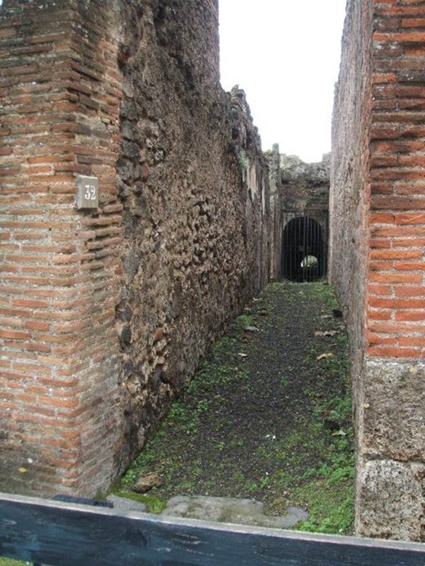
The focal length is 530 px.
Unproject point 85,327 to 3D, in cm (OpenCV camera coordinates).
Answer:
(-79, 28, 329)

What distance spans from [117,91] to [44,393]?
80.6 inches

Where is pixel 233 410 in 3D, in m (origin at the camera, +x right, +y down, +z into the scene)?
(0.20, 1.23, 5.08)

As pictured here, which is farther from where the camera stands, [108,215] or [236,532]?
[108,215]

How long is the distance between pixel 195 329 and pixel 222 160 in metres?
2.91

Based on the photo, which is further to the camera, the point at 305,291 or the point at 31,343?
the point at 305,291

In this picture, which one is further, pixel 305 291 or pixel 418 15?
pixel 305 291

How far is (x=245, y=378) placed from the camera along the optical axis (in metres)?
5.97

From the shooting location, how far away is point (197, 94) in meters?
6.09

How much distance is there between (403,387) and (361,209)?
5.21ft

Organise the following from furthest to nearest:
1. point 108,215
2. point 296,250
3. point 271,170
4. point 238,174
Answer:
point 296,250 → point 271,170 → point 238,174 → point 108,215

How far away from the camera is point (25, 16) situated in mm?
3100

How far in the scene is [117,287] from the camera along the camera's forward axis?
371cm

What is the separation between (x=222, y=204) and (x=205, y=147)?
1.43 metres

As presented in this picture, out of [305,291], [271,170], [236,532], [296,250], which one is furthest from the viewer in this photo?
[296,250]

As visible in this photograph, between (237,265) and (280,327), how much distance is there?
138 centimetres

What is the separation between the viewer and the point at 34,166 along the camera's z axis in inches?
122

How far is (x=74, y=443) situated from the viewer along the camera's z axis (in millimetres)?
3162

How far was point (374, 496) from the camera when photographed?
9.41 feet

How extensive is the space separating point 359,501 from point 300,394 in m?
2.52

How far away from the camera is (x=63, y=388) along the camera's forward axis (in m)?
3.14

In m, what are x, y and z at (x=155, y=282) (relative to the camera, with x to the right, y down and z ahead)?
(-0.50, 0.00, 4.59)

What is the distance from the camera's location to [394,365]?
289 centimetres
